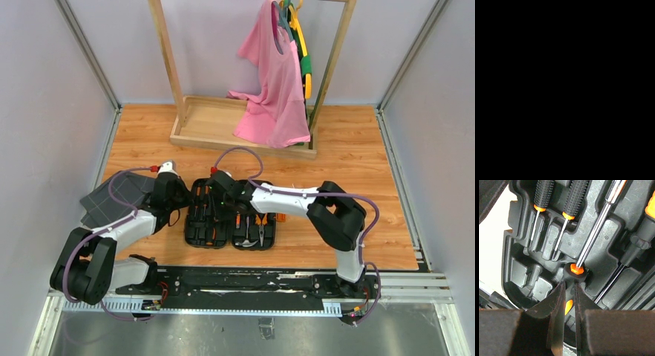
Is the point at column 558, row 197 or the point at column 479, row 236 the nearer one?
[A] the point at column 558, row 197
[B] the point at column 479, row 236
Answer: [A] the point at column 558, row 197
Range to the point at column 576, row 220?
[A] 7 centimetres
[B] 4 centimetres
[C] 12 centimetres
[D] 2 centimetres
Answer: [C] 12 centimetres
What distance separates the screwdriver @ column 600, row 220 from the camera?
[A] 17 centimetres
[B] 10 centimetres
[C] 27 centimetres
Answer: [B] 10 centimetres
